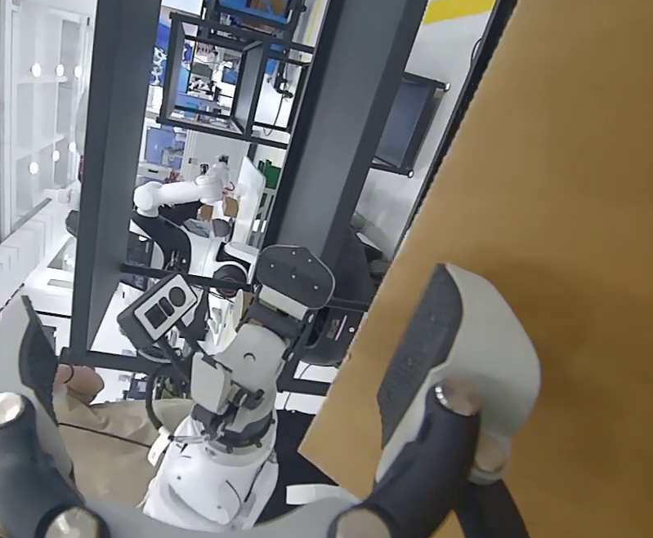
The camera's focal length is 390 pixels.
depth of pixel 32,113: 4359 mm
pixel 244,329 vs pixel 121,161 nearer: pixel 244,329
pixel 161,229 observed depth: 1421 mm
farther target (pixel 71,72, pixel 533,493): pixel 71,72
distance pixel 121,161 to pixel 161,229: 947 mm
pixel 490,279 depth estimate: 114 mm
